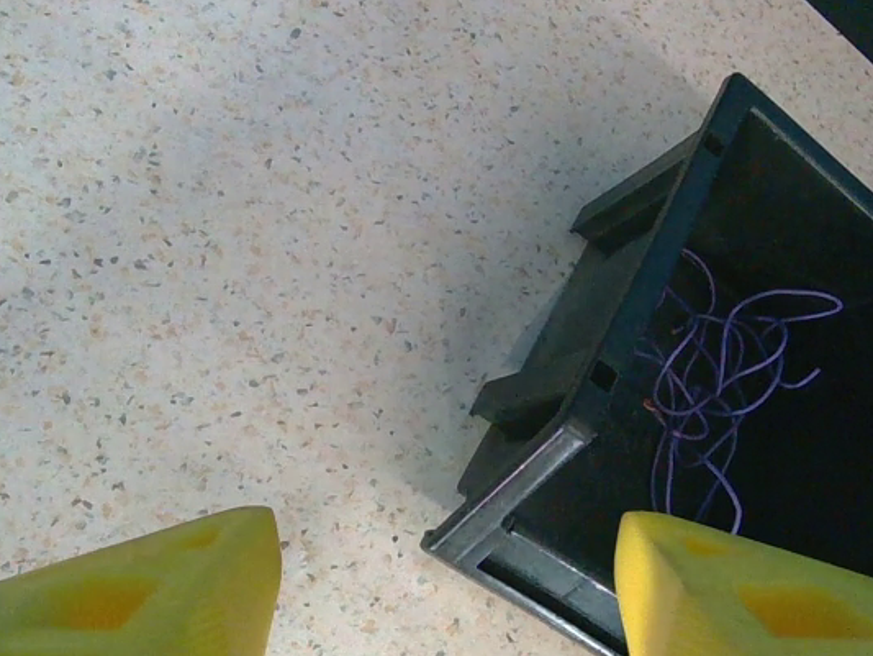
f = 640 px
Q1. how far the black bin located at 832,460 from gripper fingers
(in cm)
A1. 18.9 cm.

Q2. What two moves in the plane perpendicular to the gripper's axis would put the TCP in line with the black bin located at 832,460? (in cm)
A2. Right by 13.6 cm, then down by 7.5 cm.

